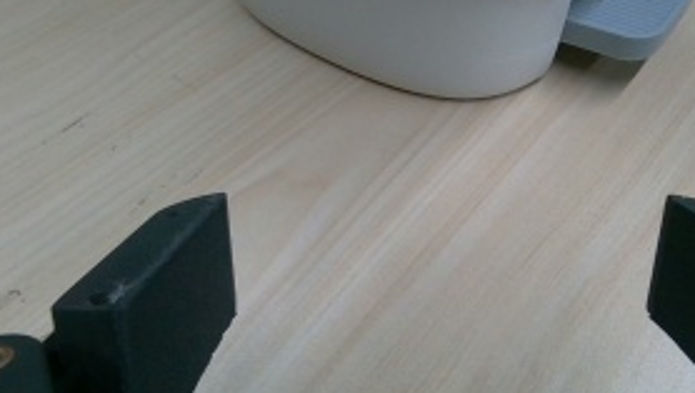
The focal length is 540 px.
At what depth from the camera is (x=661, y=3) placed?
0.20m

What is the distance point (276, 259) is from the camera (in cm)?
18.3

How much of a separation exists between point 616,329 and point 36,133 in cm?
23.0

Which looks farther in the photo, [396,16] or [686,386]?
[396,16]

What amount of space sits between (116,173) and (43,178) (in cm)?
2.8

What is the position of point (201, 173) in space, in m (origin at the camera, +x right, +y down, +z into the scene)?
(-0.054, -0.009, 0.209)

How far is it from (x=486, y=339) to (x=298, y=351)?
0.06 metres

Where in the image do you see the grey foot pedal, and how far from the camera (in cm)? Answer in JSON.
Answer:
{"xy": [633, 1], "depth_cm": 20.3}

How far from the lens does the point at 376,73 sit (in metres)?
0.22

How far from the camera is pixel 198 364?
0.290 feet

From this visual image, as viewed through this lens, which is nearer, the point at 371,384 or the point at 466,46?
the point at 371,384

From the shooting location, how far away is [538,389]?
148 millimetres

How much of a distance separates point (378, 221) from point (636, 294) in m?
0.09

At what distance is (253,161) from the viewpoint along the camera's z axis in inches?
8.29

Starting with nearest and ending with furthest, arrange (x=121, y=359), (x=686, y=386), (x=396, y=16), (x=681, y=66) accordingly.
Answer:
(x=121, y=359)
(x=686, y=386)
(x=396, y=16)
(x=681, y=66)

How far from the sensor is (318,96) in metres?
0.23

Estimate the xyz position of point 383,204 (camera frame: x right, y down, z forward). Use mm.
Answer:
(13, 3, 192)

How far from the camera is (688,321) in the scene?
0.09 m
